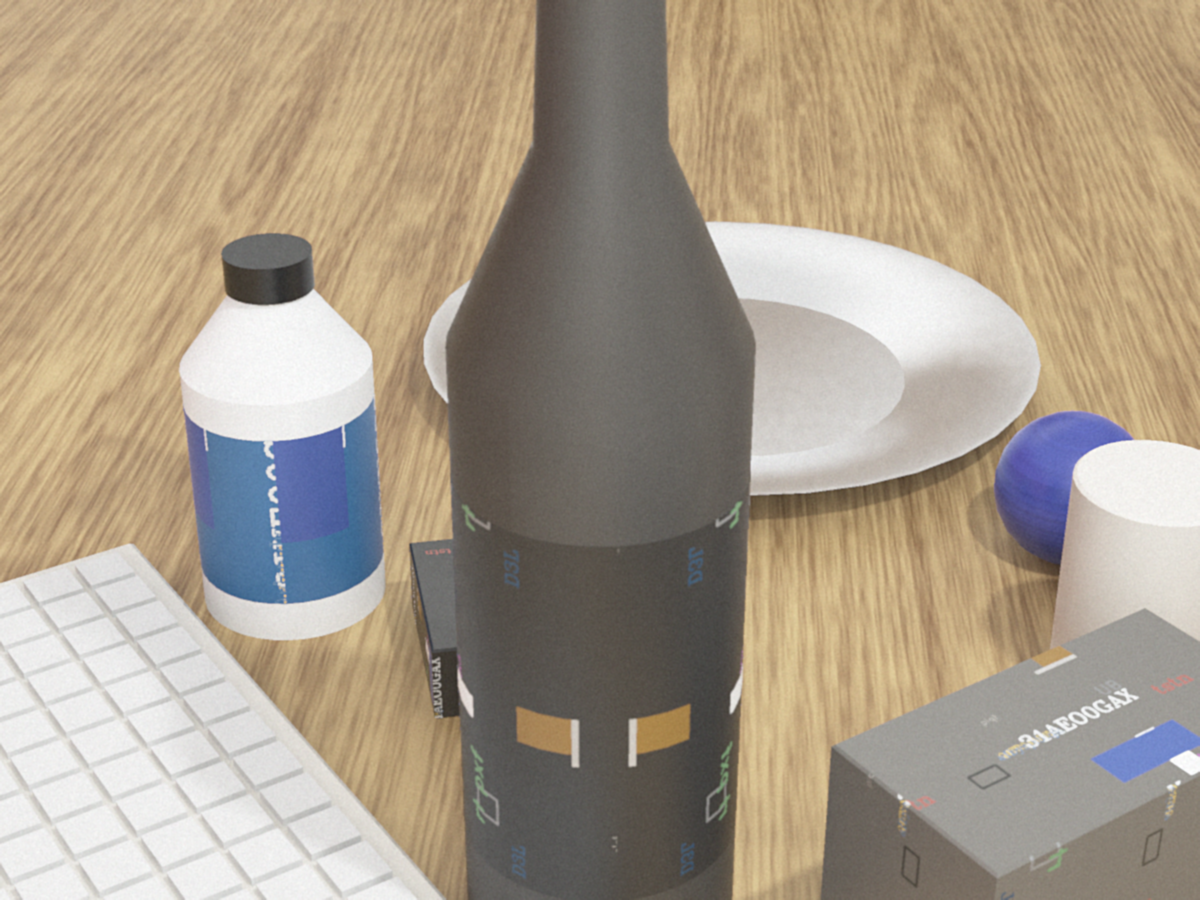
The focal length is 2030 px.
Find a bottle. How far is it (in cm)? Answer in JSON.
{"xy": [283, 451], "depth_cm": 67.6}
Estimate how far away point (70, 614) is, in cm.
69.5
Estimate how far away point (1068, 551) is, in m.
0.647
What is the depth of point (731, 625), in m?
0.517
